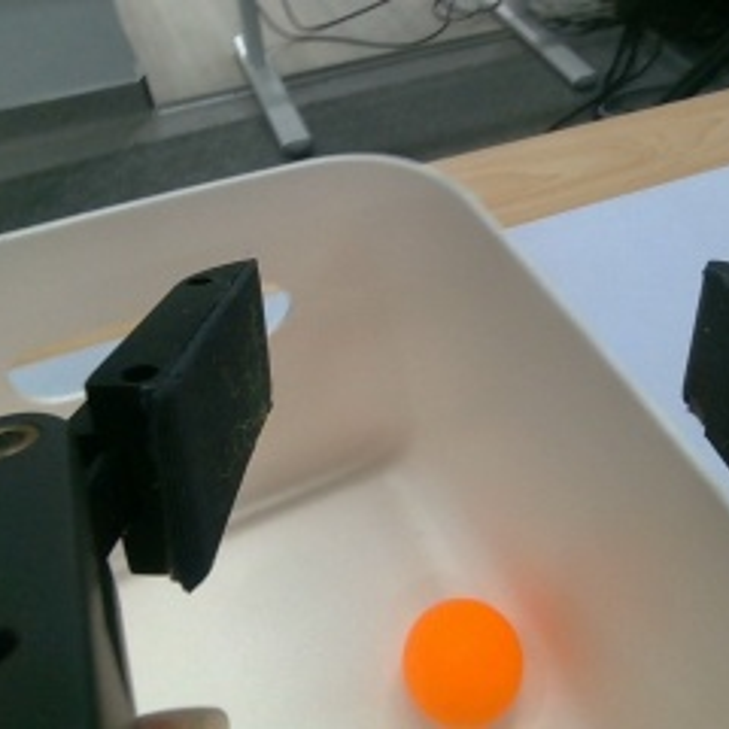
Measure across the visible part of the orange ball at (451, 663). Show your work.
Real size ≈ 4.3 cm
Edge pixels: (402, 663), (523, 663)
Size in the image = 523 - 402 = 121 px
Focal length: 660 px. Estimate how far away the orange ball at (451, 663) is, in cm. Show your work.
Distance from the camera = focal length × real size / size in the image = 660 × 4.3 / 121 = 23.5 cm
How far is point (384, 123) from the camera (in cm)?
165.6
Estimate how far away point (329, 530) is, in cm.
26.9
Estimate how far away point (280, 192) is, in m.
0.184
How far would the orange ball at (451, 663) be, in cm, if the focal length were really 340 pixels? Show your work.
Distance from the camera = focal length × real size / size in the image = 340 × 4.3 / 121 = 12.1 cm
